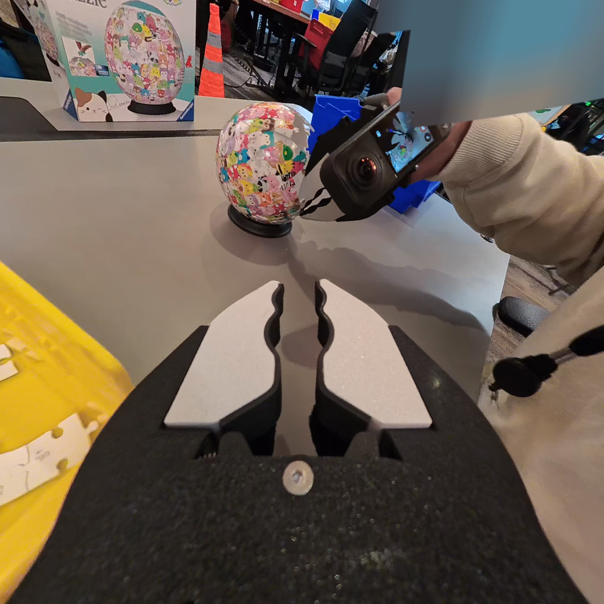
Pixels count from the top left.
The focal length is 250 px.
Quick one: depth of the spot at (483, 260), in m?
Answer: 0.520 metres
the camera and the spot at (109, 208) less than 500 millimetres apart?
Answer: yes
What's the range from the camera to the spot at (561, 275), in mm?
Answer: 352 millimetres
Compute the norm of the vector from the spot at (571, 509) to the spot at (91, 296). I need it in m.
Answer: 0.392 metres
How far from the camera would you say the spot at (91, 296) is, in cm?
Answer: 21.2 centimetres
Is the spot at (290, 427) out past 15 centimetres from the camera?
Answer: yes
